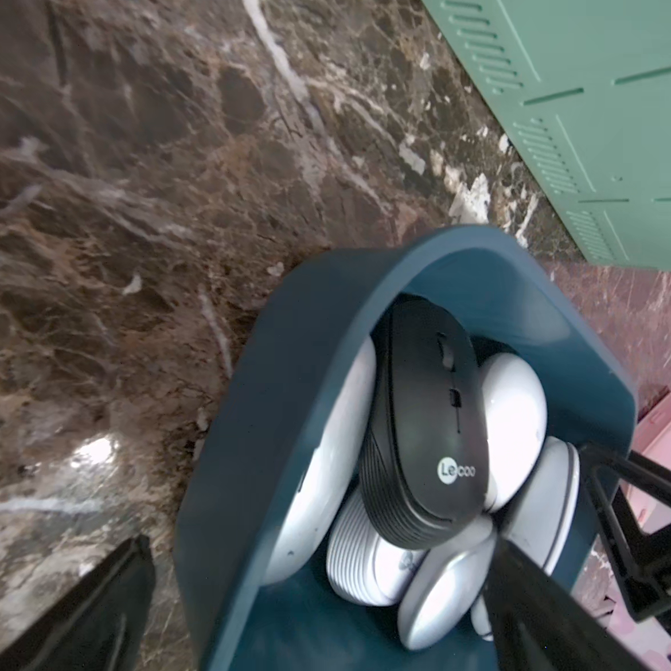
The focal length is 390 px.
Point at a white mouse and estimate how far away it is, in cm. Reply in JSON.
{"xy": [514, 397], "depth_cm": 18.9}
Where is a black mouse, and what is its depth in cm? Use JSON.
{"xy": [426, 452], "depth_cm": 14.1}
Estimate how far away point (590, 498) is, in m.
0.218
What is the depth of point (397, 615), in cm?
18.8
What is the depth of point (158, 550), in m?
0.142
